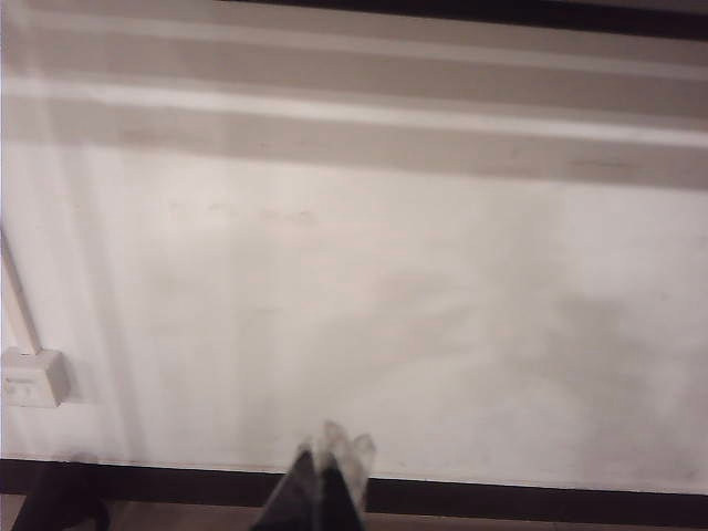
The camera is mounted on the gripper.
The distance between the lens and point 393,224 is 39.6 cm.
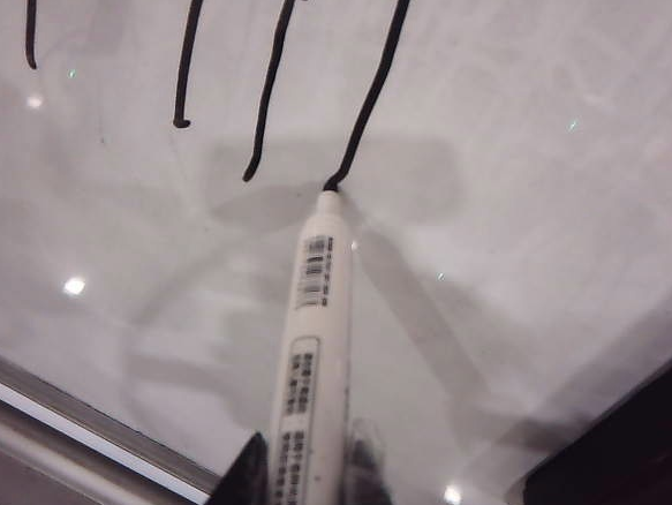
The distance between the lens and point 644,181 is 13.7 cm.
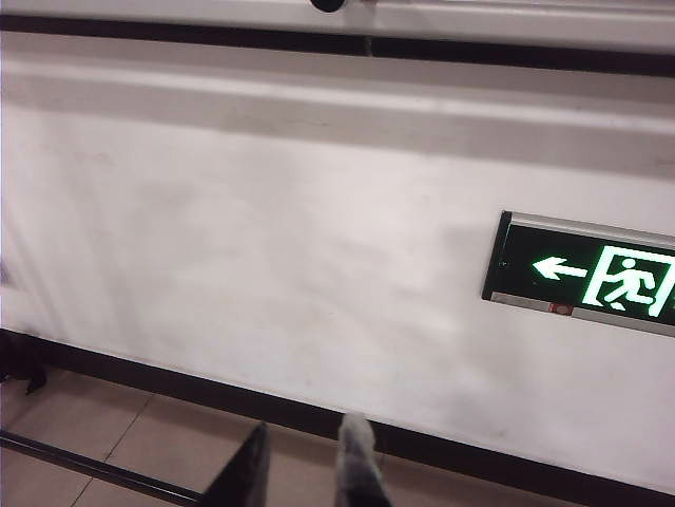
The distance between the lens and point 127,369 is 117.3 cm.
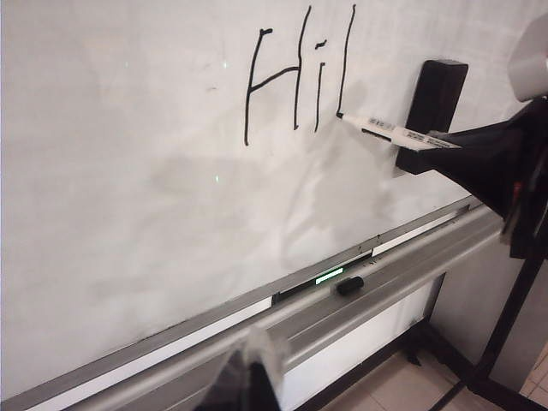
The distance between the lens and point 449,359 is 154.5 cm.
